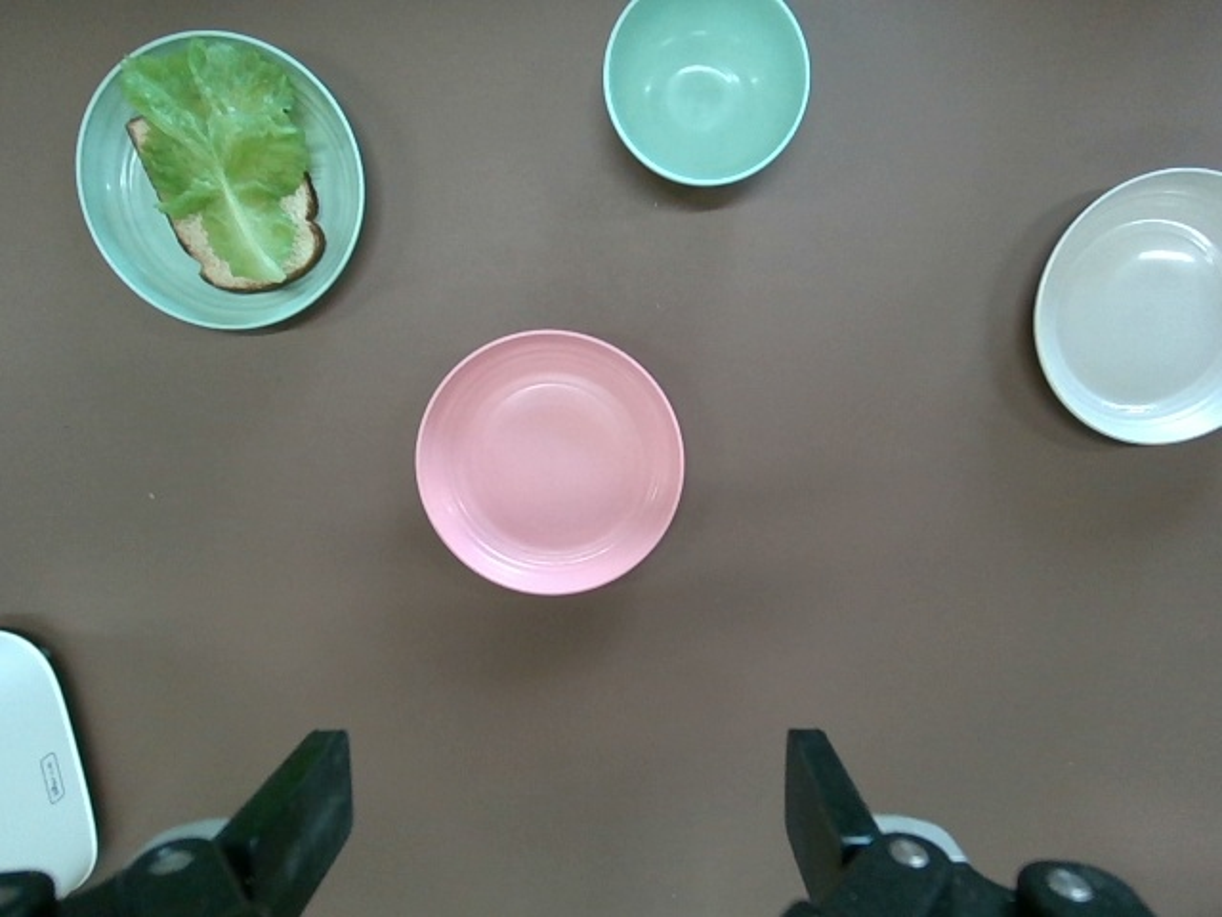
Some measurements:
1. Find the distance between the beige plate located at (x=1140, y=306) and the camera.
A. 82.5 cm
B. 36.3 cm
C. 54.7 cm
C.
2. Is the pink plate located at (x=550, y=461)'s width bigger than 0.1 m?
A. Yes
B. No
A.
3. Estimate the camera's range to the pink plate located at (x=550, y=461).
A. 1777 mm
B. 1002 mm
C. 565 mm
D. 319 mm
C.
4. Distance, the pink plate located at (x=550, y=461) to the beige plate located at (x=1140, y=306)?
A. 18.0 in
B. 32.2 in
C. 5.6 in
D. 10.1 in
A.
